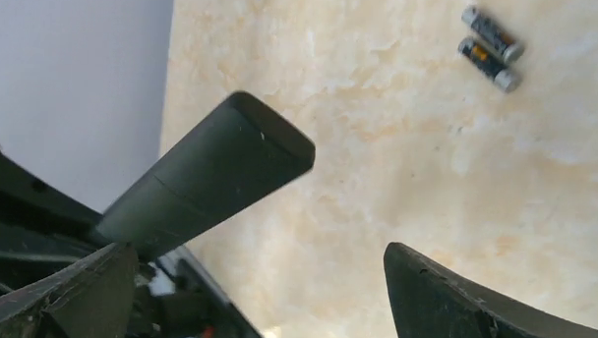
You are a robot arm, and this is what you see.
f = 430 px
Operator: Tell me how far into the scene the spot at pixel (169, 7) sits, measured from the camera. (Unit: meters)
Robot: Maybe 0.715m.
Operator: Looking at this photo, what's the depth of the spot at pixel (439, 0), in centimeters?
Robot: 28.6cm, roughly.
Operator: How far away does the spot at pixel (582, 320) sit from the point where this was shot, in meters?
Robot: I'd estimate 0.217m.
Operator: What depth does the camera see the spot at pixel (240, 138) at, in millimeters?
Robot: About 138mm.
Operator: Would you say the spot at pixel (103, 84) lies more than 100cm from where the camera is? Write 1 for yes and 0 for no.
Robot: 0
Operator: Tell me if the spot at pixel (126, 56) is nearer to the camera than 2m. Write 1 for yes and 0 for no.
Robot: 1
